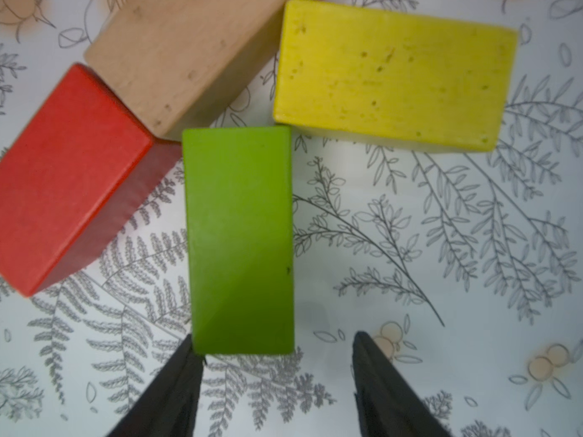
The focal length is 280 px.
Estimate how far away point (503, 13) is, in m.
0.099
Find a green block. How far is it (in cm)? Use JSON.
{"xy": [239, 235], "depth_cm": 7.6}
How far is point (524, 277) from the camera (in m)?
0.107
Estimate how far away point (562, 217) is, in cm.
10.5
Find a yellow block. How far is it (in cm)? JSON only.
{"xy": [394, 75], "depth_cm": 7.3}
